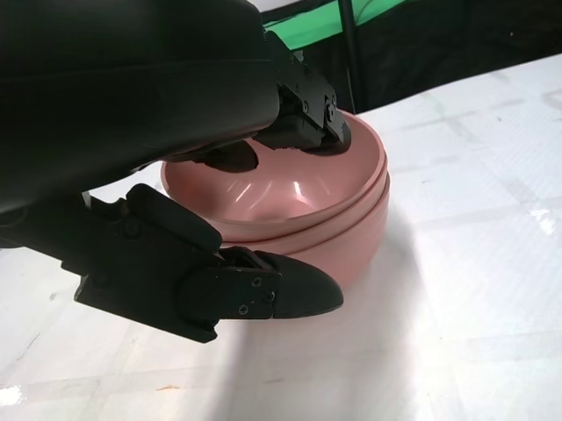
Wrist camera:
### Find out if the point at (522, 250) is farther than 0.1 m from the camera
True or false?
True.

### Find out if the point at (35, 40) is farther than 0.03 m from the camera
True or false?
True.

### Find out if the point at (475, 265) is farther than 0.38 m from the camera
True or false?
False.

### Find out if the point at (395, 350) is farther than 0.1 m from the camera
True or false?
True.

